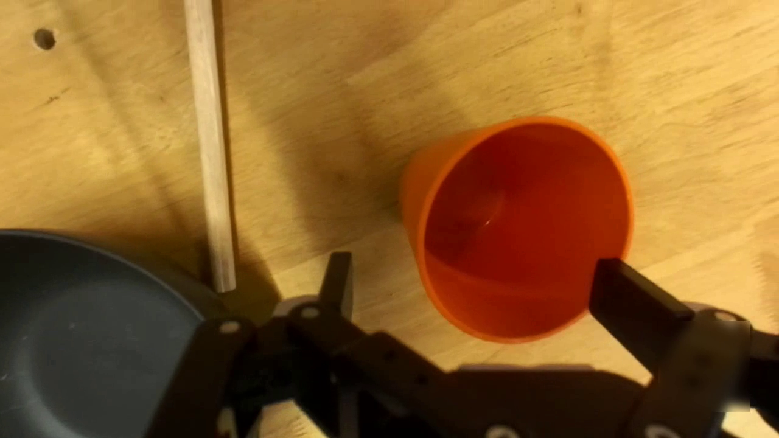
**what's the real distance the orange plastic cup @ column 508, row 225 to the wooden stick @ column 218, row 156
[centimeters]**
14.4

